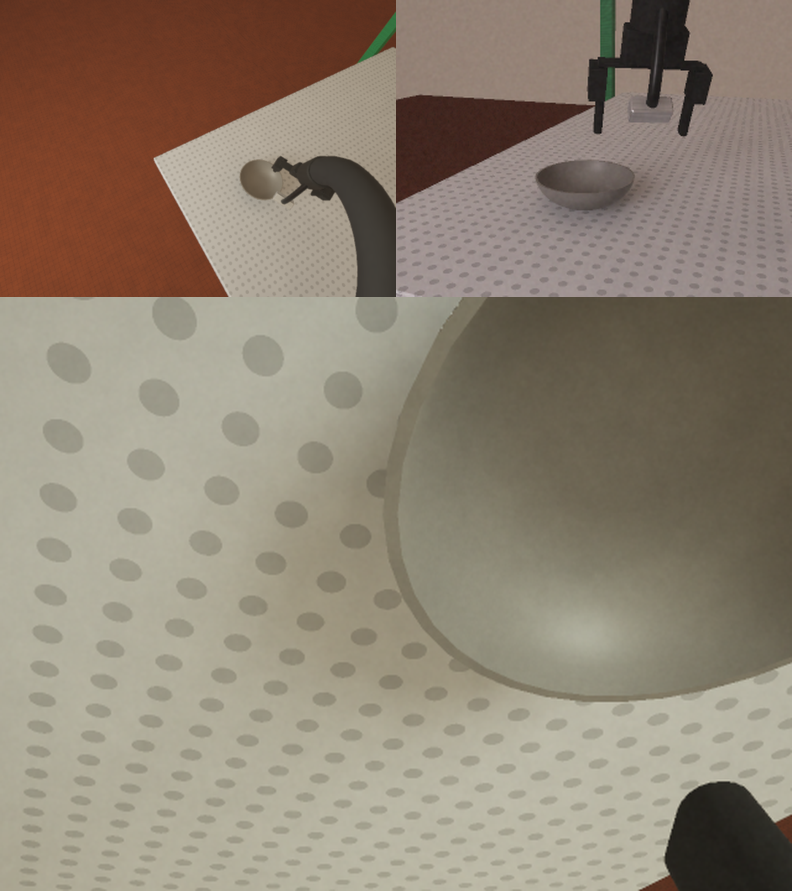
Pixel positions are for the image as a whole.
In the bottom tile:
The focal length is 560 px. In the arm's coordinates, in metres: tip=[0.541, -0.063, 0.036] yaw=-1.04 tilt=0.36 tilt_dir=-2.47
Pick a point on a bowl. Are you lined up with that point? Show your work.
Bowl: at (718, 442)
Spot straight below the gripper: (339, 494)
Gap right in the image ≈ 0.099 m
Gap up in the image ≈ 0.017 m
Image right, in the arm's axes = (cos(yaw), sin(yaw)) = (cos(-1.04), sin(-1.04)) = (0.506, -0.862)
Image up, in the arm's axes = (-sin(yaw), cos(yaw)) = (0.862, 0.506)
Move = gap right × image right + gap up × image up = 0.099 × (0.506, -0.862) + 0.017 × (0.862, 0.506) = (0.065, -0.077) m
Target = tip + move = (0.541, -0.063) + (0.065, -0.077) = (0.606, -0.140) m
Distance to move = √(0.065² + (-0.077)²) = 0.101 m
Lined up (within 0.02 m)? 0.101 ≥ 0.02, so no
